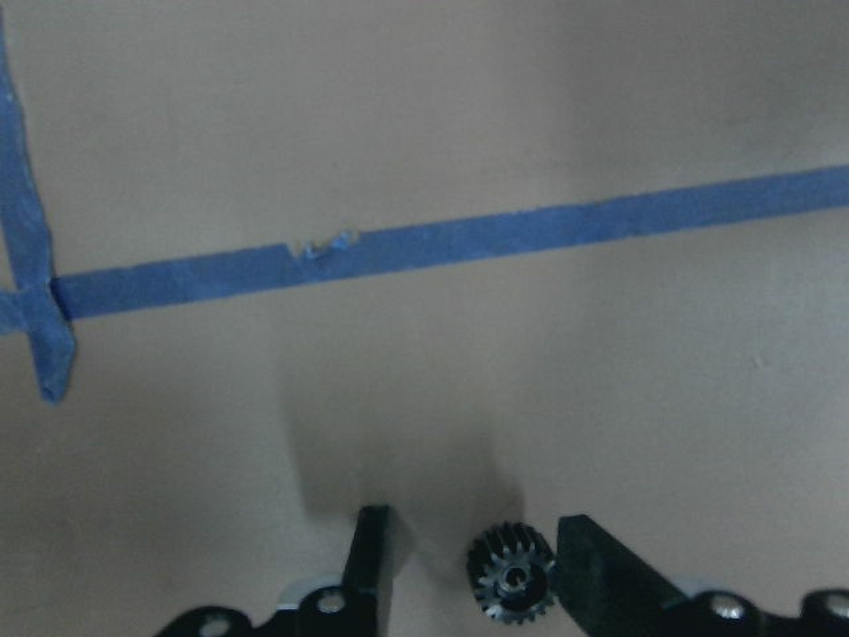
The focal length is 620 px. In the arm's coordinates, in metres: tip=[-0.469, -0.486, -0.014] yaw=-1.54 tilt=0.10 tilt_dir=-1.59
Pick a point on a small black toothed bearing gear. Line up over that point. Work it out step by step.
Small black toothed bearing gear: pixel (511, 581)
Where the gripper would land: (475, 541)
Error right in the picture ≈ 0.008 m
Error up in the picture ≈ -0.006 m
Picture right, in the arm's axes = (cos(yaw), sin(yaw)) = (cos(-1.54), sin(-1.54)) = (0.031, -1.000)
Picture up, in the arm's axes = (-sin(yaw), cos(yaw)) = (1.000, 0.031)
Move = error right × picture right + error up × picture up = 0.008 × (0.031, -1.000) + (-0.006) × (1.000, 0.031) = (-0.006, -0.008) m
Goal = tip + move = (-0.469, -0.486) + (-0.006, -0.008) = (-0.475, -0.494) m
Distance to move = √((-0.006)² + (-0.008)²) = 0.010 m
Lined up already (within 0.02 m)? 0.010 < 0.02, so yes
